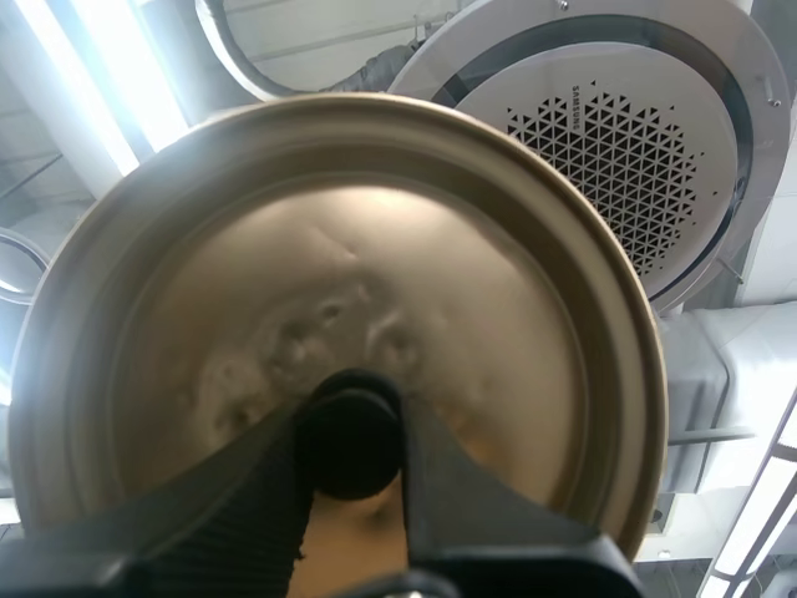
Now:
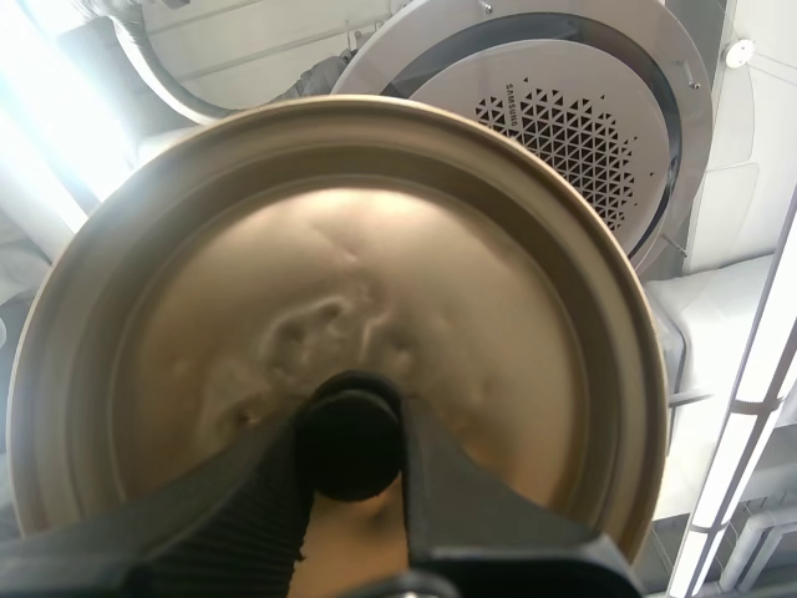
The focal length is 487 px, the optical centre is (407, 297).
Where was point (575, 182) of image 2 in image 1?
[633, 193]
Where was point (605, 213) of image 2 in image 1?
[661, 229]
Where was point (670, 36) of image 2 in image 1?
[753, 49]
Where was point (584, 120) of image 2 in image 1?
[650, 130]
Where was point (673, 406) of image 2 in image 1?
[707, 441]
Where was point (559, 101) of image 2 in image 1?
[626, 108]
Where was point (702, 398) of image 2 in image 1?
[743, 436]
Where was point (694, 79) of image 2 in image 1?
[774, 96]
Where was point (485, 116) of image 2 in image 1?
[547, 116]
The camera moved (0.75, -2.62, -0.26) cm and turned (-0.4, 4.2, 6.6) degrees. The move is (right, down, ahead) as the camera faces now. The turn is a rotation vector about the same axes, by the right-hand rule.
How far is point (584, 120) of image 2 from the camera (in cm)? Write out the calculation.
In image 1: (650, 130)
Lens distortion: small
With the camera's turn undone = (650, 130) rotated by (0.4, -4.2, -6.6) degrees = (587, 107)
Disparity in y = 107 - 120 = -13 px
Pixels from centre = 107 - 297 = -190 px
Depth = (focal length * move down - pixels from centre * move ahead) / disparity = (487 * (-2.62) - (-190) * (-0.26)) / (-13) = (-1275.94 - 49.4) / (-13) = -1325.34 / (-13) = 101.9 cm
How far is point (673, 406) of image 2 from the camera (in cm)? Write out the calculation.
In image 1: (707, 441)
Lens distortion: small
With the camera's turn undone = (707, 441) rotated by (0.4, -4.2, -6.6) degrees = (673, 400)
Disparity in y = 400 - 406 = -6 px, too small to triangulate
Estimated depth ~ 215.1 cm
